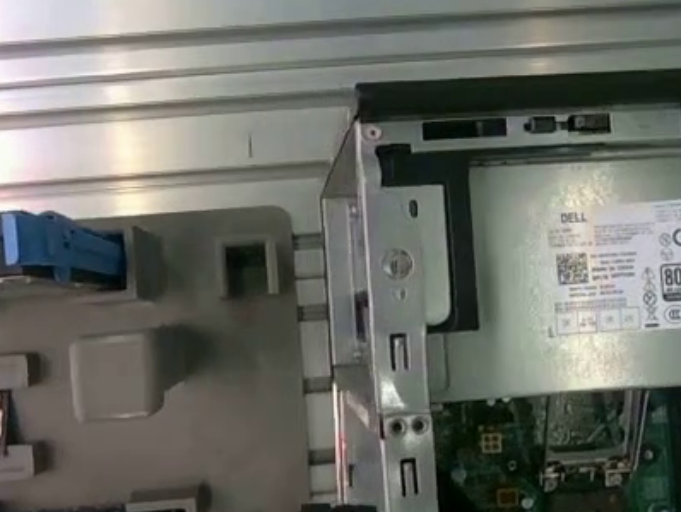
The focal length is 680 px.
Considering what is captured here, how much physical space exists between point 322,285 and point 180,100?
0.431 feet

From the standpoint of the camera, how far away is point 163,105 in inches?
14.94

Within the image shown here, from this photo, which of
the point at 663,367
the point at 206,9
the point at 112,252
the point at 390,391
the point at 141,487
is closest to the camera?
the point at 390,391

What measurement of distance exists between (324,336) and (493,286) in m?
0.167

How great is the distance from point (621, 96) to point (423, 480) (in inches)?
5.33

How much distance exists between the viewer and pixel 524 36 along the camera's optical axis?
1.321 feet

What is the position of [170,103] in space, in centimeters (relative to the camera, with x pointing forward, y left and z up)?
(38.0, 9.6, 8.6)

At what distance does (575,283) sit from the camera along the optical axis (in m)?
0.228

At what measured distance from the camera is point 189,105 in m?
0.381

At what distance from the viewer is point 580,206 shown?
23.0 cm

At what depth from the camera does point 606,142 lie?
22.3 cm

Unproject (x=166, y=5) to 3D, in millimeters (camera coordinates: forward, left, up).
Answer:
(383, 99, 142)

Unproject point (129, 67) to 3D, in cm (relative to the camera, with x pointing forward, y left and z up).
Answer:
(37.9, 12.0, 10.7)

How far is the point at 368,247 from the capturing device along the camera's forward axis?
210 mm

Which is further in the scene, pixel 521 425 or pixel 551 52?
pixel 551 52

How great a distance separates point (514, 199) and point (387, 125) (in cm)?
4.9

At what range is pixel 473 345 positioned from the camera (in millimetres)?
223

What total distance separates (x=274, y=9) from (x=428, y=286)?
241 mm

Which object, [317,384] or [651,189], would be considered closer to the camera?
[651,189]

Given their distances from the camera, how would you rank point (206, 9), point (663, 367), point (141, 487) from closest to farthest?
point (663, 367) < point (141, 487) < point (206, 9)

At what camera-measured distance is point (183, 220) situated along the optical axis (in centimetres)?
37.0

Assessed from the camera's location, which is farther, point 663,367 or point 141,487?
point 141,487

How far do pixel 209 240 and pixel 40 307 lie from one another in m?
0.098
